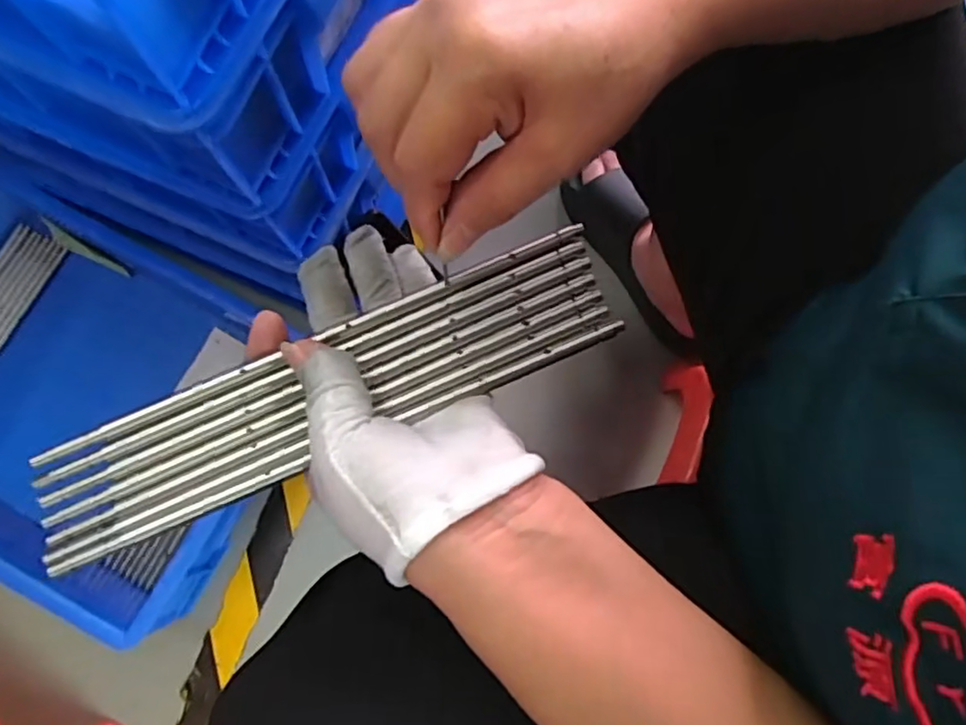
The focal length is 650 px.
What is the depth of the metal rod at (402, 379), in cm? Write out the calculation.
Endpoints: (40, 525), (593, 290)
Physical size ~ 25.2 cm
Size in the image = sqrt((593 - 40)**2 + (525 - 290)**2) = 601 px
Depth = focal length * physical size / size in the image = 650 * 25.2 / 601 = 27.3 cm
